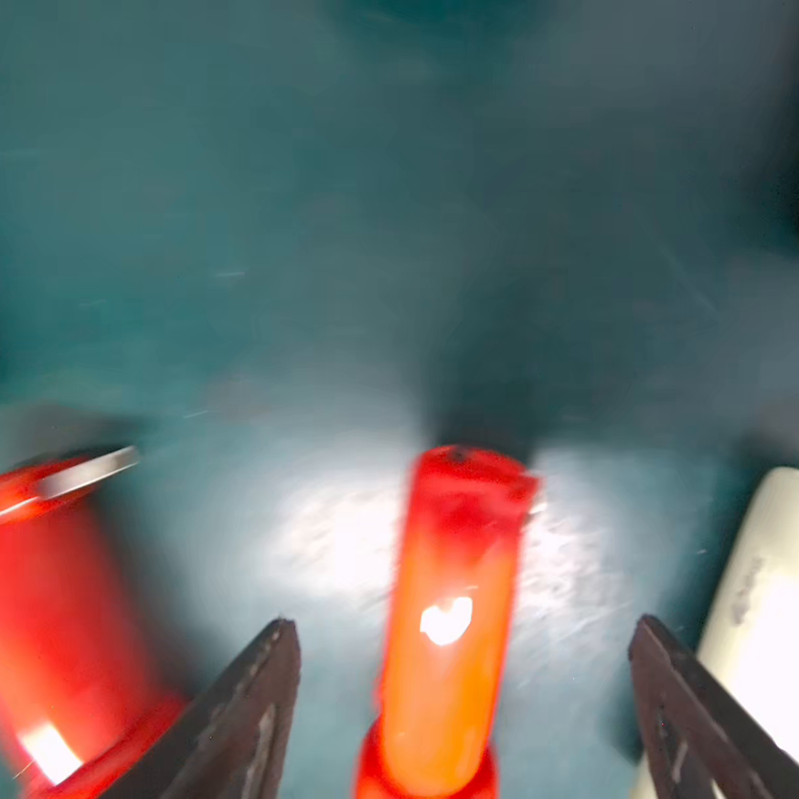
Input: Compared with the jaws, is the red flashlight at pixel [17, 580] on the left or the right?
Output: left
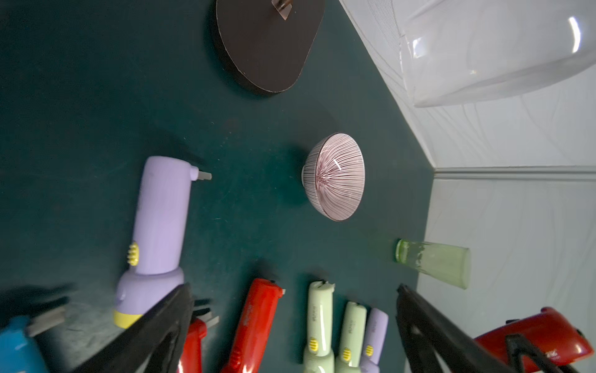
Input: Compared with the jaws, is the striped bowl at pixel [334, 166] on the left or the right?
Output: right
